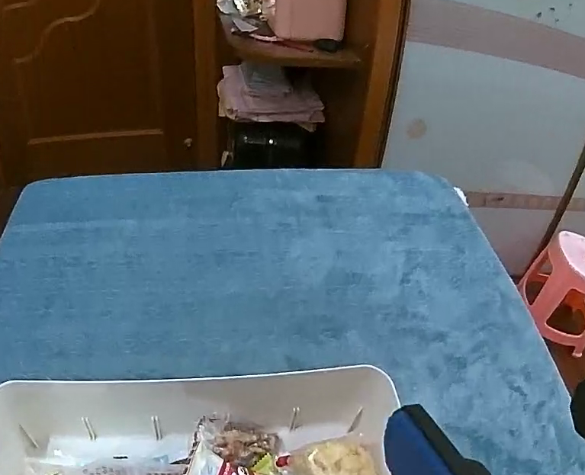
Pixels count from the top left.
Camera-to-point (427,362) range, in inches? 18.3
When you look at this photo, can you tell me which of the two, the white tray seen at (377,392) or the blue-covered table seen at (225,270), is positioned farther away from the camera that took it? blue-covered table
Using depth, how far is the blue-covered table seen at (225,270) from the white tray seen at (377,392), in inches? 9.6
